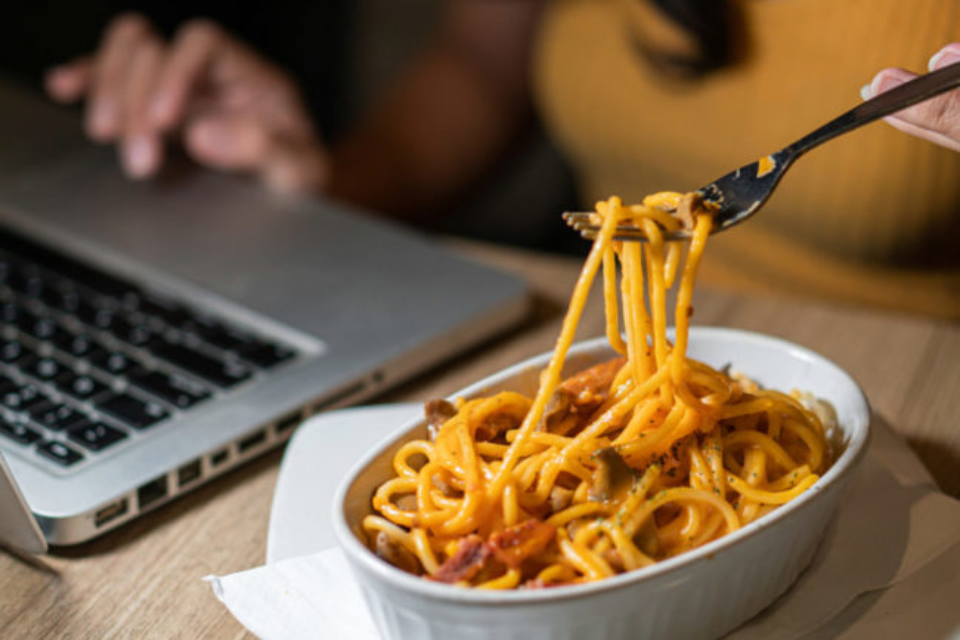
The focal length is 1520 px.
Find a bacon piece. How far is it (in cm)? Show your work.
Location: (579, 396)
Edges: (545, 429), (624, 358)
Span in pixels = √((624 − 545)² + (429 − 358)²) = 106 px
True span ≈ 3.5 cm
Depth = focal length × true span / span in pixels = 1520 × 3.5 / 106 = 50.2 cm
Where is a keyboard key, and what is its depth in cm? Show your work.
Location: (201, 364)
Edges: (149, 346), (245, 379)
Span in pixels = √((245 − 149)² + (379 − 346)²) = 102 px
True span ≈ 3.9 cm
Depth = focal length × true span / span in pixels = 1520 × 3.9 / 102 = 58.1 cm
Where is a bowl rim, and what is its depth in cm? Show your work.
Location: (634, 575)
Edges: (346, 553), (869, 420)
Span in pixels = √((869 − 346)² + (553 − 420)²) = 540 px
True span ≈ 15.3 cm
Depth = focal length × true span / span in pixels = 1520 × 15.3 / 540 = 43.1 cm
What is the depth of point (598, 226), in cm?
47.6
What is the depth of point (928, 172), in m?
0.689
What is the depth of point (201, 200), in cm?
76.1
